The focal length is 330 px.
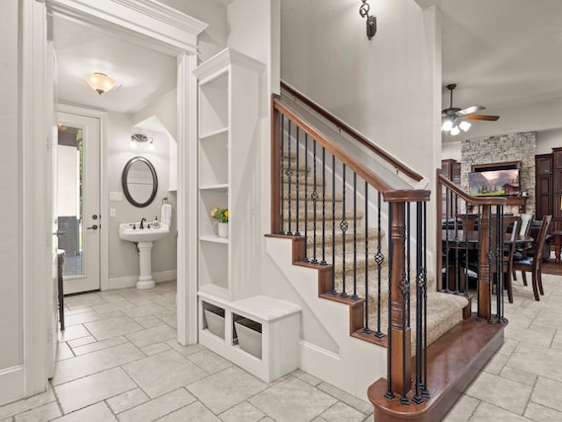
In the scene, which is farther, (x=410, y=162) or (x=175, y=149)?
(x=175, y=149)

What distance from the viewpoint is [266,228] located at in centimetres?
261

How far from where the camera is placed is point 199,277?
111 inches

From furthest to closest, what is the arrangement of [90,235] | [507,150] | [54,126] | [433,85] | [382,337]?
[507,150], [90,235], [433,85], [54,126], [382,337]

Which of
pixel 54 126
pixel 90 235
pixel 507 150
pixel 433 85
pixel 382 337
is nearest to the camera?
pixel 382 337

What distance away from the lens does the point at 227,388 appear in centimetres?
208

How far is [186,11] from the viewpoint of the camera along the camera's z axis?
8.99ft

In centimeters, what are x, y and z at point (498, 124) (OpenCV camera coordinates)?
(489, -195, 734)

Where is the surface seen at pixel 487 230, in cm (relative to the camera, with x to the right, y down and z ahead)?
(170, 16, 269)

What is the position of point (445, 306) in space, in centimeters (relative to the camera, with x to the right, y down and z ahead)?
(126, 73, 250)

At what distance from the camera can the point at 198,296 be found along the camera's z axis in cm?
278

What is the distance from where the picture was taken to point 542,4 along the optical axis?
344 centimetres

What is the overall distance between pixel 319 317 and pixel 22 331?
1.81 m

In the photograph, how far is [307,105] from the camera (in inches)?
162

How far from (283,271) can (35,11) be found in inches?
88.9

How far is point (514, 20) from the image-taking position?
3757 mm

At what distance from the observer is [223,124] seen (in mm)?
2908

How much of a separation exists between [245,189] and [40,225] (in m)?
1.33

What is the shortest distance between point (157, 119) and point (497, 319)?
4576 millimetres

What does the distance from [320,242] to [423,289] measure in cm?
118

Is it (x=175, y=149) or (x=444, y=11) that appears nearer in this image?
(x=444, y=11)

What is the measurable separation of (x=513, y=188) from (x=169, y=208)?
28.6 feet

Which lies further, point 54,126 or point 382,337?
point 54,126
